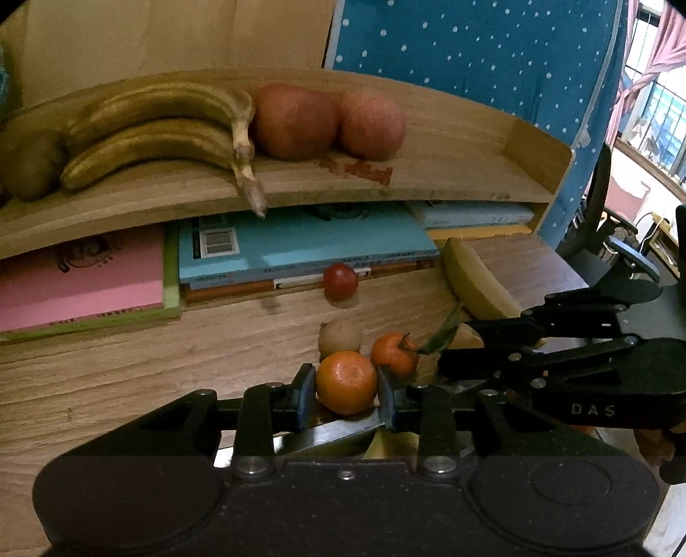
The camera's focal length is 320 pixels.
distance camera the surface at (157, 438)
62 millimetres.
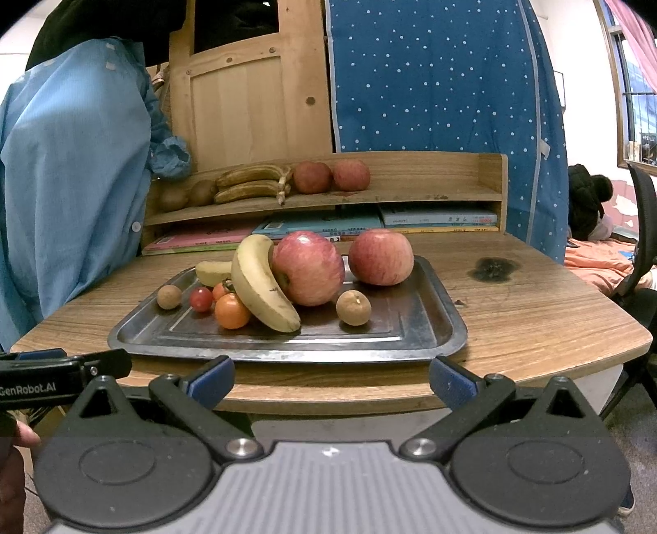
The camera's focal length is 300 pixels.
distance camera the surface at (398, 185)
537 millimetres.
